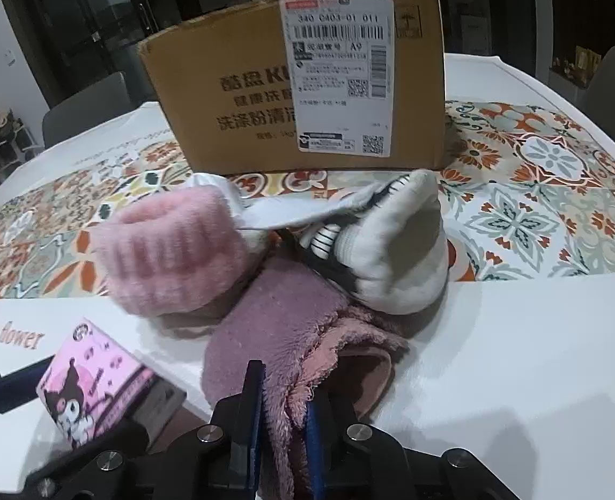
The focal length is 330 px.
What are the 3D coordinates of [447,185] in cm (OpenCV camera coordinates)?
(10.9, -5.1, 23.7)

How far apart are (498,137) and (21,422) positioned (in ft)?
1.58

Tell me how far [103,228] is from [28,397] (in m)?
0.10

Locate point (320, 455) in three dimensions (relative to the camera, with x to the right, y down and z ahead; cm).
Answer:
(0.4, 5.0, 6.9)

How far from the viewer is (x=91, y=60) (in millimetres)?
1348

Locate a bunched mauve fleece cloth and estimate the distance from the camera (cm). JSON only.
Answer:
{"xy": [276, 331], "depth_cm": 12.7}

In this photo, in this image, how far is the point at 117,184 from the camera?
0.36m

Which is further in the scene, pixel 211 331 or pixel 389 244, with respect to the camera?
pixel 211 331

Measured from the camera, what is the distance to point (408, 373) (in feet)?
0.47

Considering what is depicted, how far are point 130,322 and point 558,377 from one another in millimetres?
257

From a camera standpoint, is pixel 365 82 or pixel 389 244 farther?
pixel 365 82

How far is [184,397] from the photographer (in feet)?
0.41

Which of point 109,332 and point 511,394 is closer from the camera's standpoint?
point 511,394

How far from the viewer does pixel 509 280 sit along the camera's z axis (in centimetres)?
16.7

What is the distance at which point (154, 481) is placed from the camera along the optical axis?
0.189ft

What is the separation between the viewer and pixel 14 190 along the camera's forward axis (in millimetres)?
573

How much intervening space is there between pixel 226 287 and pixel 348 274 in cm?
6.6

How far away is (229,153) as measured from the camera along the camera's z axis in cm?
27.8
